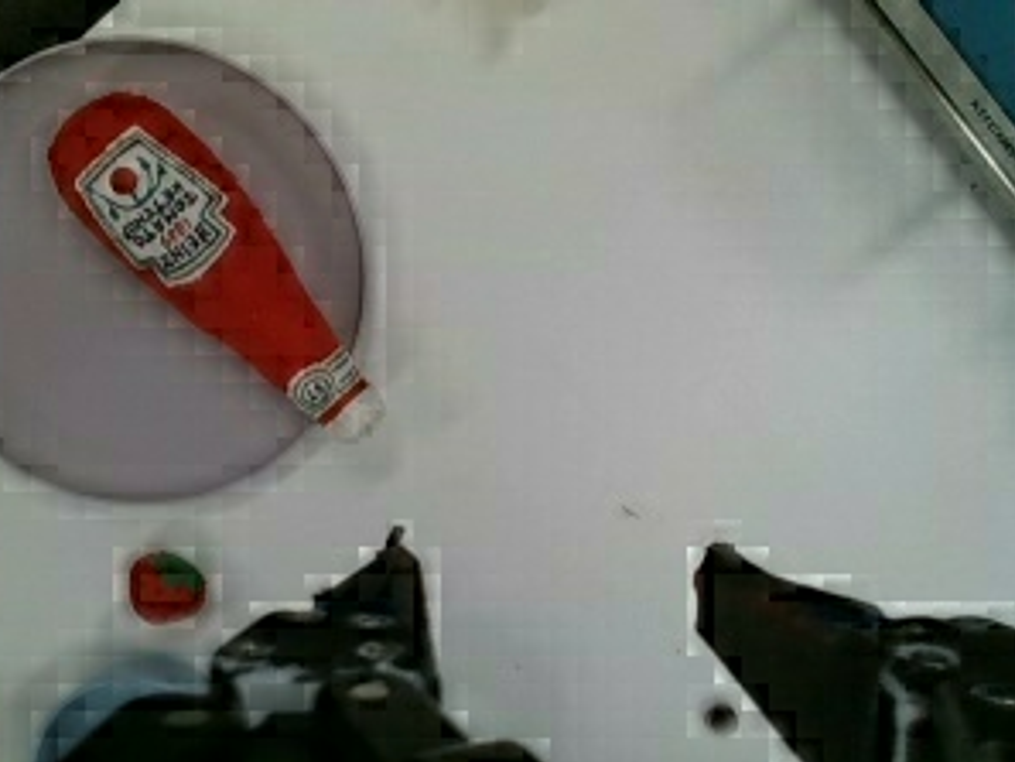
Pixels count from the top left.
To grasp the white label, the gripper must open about 51 millimeters.
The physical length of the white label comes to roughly 76 millimeters.
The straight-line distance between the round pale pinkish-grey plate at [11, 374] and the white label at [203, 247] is 141 millimeters.
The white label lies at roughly 528 millimeters from the camera.
